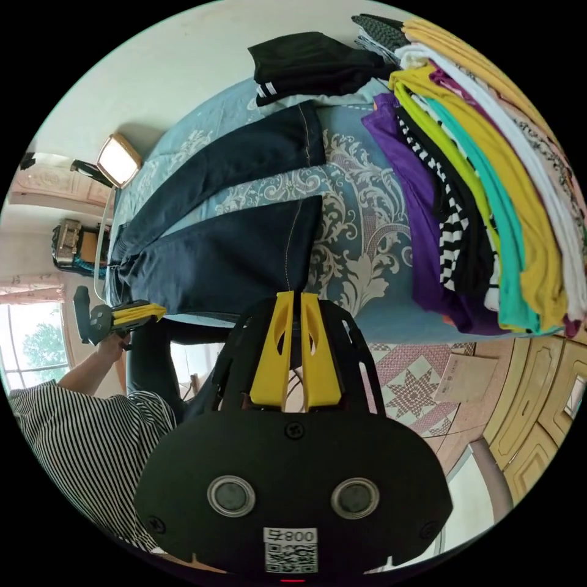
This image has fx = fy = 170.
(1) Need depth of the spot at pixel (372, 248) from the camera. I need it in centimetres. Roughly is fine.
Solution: about 22 centimetres
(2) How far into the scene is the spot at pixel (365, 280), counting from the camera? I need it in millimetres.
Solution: about 223 millimetres
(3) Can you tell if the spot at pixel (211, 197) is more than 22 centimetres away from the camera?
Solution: yes
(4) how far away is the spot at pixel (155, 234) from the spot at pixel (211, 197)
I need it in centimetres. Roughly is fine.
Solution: about 26 centimetres
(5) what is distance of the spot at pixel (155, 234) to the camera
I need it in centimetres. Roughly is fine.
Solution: about 41 centimetres
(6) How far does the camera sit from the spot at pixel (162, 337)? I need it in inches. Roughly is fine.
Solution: about 20 inches
